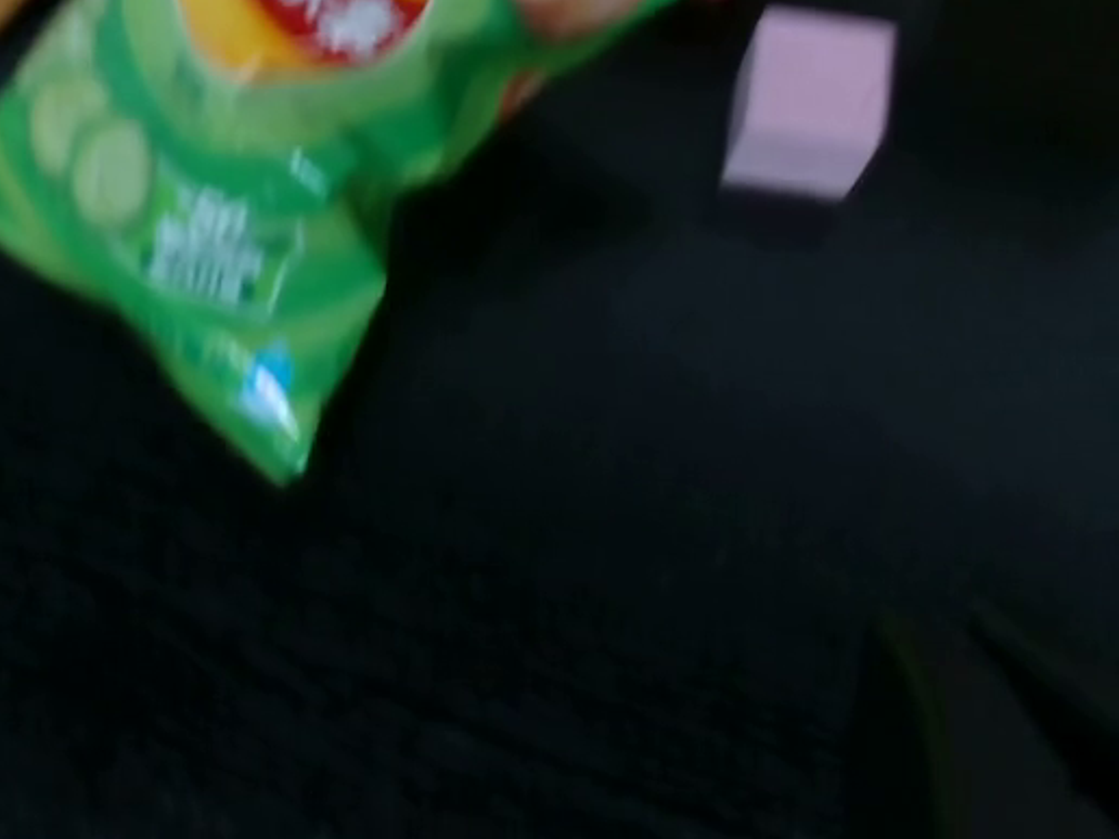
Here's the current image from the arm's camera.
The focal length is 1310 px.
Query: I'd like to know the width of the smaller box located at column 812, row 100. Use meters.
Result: 0.04 meters.
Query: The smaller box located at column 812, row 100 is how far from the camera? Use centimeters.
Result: 37 centimeters.
